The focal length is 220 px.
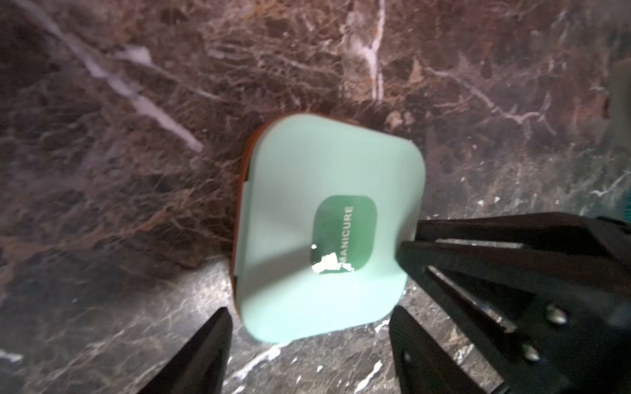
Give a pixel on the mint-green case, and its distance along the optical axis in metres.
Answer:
(299,178), 0.102 metres

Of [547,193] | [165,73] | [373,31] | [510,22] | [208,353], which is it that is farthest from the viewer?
[547,193]

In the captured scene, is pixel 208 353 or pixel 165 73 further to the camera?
pixel 165 73

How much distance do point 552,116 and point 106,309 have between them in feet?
1.36

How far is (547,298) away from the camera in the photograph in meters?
0.08

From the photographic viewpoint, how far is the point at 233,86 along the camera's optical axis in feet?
0.35

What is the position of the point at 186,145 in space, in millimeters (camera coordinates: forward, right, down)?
(103, -61, -23)

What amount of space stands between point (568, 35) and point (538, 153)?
11.8 cm

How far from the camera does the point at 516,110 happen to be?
0.22 m

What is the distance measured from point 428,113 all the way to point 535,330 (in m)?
0.14

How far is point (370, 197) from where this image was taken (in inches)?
4.73

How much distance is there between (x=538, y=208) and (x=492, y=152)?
0.13 m

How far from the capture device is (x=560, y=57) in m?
0.24

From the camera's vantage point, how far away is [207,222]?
11.3 cm

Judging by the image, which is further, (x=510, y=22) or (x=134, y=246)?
(x=510, y=22)

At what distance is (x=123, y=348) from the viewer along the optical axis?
107mm

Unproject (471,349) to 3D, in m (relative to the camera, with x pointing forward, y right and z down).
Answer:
(0.262, 0.177, 0.162)

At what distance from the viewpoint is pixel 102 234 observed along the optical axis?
0.10m
